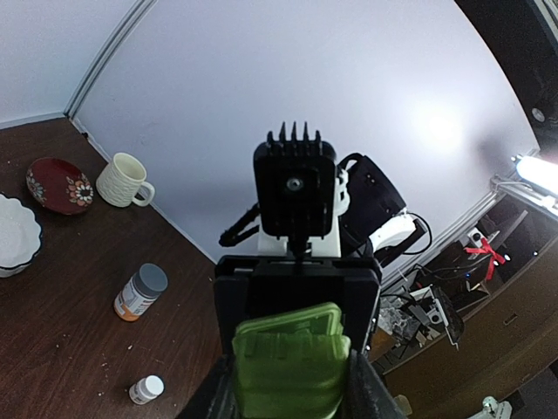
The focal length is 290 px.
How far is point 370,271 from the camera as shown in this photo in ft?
0.542

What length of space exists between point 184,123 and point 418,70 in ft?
1.967

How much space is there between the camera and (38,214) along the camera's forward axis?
0.401 metres

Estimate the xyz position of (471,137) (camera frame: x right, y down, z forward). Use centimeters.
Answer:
(49.3, -21.5, 66.1)

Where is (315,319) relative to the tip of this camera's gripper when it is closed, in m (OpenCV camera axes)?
(0.008, -0.019, 0.001)

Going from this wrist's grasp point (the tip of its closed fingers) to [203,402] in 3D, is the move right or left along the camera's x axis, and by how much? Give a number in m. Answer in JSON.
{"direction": "left", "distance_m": 0.022}

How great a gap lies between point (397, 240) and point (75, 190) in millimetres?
633

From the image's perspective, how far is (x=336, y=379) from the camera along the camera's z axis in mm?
75

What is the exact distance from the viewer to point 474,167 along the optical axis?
27.13 inches

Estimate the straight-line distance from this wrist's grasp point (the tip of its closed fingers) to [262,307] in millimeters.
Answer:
72

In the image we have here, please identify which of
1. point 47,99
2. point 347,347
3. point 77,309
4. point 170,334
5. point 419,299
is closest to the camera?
point 347,347

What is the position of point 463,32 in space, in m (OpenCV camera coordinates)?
(0.455, -0.477, 0.559)

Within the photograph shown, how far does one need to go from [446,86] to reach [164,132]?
2.416ft

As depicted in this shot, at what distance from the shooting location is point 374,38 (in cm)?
59.2

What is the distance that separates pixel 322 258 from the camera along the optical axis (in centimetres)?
18.4

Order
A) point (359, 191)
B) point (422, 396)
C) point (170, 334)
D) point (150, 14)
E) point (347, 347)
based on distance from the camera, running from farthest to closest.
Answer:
1. point (422, 396)
2. point (150, 14)
3. point (170, 334)
4. point (359, 191)
5. point (347, 347)

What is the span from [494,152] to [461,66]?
0.255 metres

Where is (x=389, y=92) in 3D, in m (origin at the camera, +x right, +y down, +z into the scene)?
(0.247, -0.304, 0.638)

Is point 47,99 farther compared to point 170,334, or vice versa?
point 47,99

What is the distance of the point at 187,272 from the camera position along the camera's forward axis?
0.643 meters

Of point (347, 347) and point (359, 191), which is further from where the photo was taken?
point (359, 191)

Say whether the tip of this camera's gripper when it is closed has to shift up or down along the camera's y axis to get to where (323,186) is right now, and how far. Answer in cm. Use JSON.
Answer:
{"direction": "up", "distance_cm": 6.7}

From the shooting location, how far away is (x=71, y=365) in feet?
0.973

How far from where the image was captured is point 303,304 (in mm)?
165

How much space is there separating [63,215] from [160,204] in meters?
0.328

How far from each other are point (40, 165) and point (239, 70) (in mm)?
497

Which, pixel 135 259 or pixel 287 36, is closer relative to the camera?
pixel 135 259
